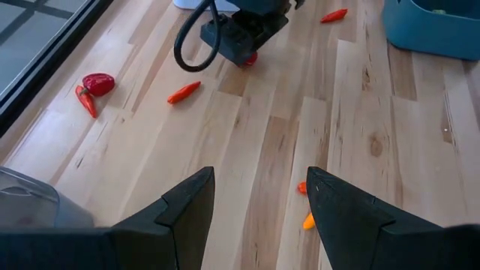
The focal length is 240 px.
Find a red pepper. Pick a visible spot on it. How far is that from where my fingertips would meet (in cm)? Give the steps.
Where the fingertips would meet: at (264, 179), depth ≈ 11.0 cm
Red pepper: at (85, 98), depth ≈ 32.2 cm
Forward = object depth − fingertip depth = 32.2 − 11.0 = 21.2 cm
Right of the fingertips ≈ -21.8 cm
Down from the fingertips ≈ -7.0 cm
Straight-line distance = √(forward² + right² + down²) = √(21.2² + (-21.8)² + (-7.0)²) = 31.2 cm
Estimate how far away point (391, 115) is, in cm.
36.1
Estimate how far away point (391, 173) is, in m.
0.317
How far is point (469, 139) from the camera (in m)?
0.351
